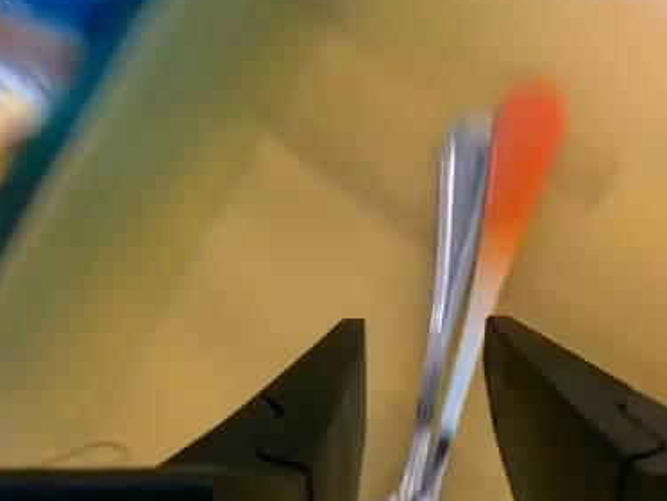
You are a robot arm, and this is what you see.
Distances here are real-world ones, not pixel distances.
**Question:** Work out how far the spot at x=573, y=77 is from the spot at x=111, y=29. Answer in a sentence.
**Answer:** They're about 158 mm apart.

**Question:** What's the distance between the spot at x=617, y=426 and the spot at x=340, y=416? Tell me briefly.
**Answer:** roughly 33 mm

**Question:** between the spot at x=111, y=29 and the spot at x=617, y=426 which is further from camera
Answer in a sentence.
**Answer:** The spot at x=111, y=29 lies farther out.

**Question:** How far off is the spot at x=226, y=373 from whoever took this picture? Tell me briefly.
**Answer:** Maybe 206 mm.

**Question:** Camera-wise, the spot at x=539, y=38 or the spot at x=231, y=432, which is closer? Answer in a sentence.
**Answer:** The spot at x=231, y=432 is nearer.

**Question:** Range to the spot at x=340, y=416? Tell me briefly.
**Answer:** Roughly 75 mm.

